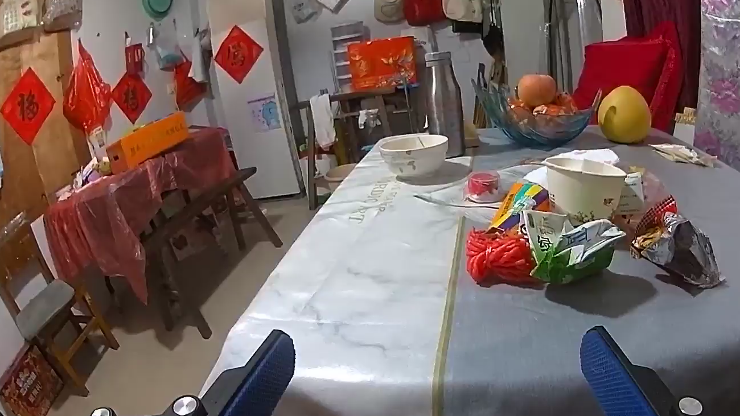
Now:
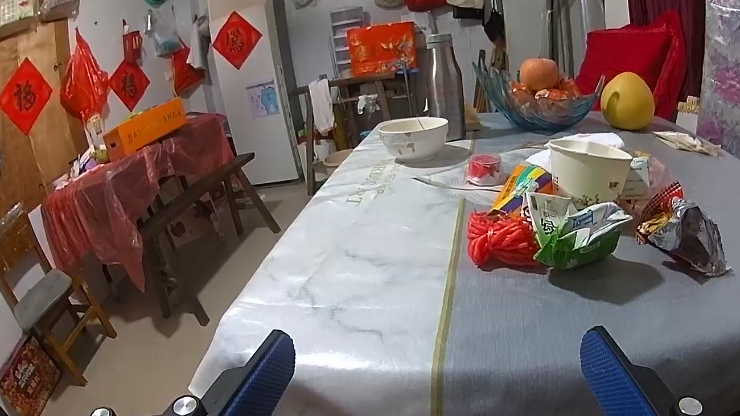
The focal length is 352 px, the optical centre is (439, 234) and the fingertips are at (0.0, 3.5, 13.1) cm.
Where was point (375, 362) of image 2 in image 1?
[378, 375]
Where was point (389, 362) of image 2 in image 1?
[391, 375]
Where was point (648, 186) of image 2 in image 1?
[643, 201]
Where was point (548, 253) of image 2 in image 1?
[544, 270]
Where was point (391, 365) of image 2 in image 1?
[393, 377]
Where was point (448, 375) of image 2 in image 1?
[449, 387]
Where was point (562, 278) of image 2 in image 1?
[558, 293]
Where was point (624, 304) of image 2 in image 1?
[619, 316]
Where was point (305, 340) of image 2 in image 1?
[311, 353]
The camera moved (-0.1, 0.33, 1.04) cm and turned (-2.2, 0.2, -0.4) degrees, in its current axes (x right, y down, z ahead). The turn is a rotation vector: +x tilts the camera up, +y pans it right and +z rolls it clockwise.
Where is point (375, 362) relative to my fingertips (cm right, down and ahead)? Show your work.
Same point in image 1: (378, 375)
Lens distortion: small
Corrected for the turn = (378, 375) rotated by (2.2, -0.2, 0.4) degrees = (377, 359)
Parallax in y = 359 - 362 = -3 px, too small to triangulate
Estimated depth: about 20.8 cm
Right of the camera: about -4.0 cm
Down from the camera: about 8.1 cm
From the fingertips = (right, down, depth) - fingertips = (-4.0, 8.1, 20.8) - (0.0, 3.5, 13.1) = (-4.0, 4.6, 7.7) cm
Between the fingers? no
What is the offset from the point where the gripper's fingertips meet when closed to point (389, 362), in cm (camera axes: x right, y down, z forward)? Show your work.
Same point in image 1: (391, 375)
Lens distortion: small
Corrected for the turn = (391, 375) rotated by (2.2, -0.2, 0.4) degrees = (390, 359)
Parallax in y = 359 - 362 = -3 px, too small to triangulate
Estimated depth: about 20.8 cm
Right of the camera: about -3.1 cm
Down from the camera: about 8.0 cm
From the fingertips = (right, down, depth) - fingertips = (-3.1, 8.0, 20.8) - (0.0, 3.5, 13.1) = (-3.1, 4.5, 7.7) cm
Between the fingers? no
